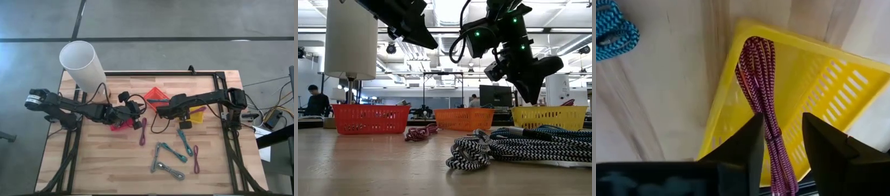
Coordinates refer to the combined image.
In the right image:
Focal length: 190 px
Query: Say whether the arm needs to shift left or right to align with the yellow basket near [834, 79].
Result: right
Query: Suppose you drive the end effector forward by 110 millimetres. Would you still come up short of the yellow basket near [834, 79]? Write 1 for yes and 0 for no.
Result: 0
Query: In the tool frame, where vertically is the yellow basket near [834, 79] compared with the gripper's line of pointing (millimeters)?
Result: up: 7
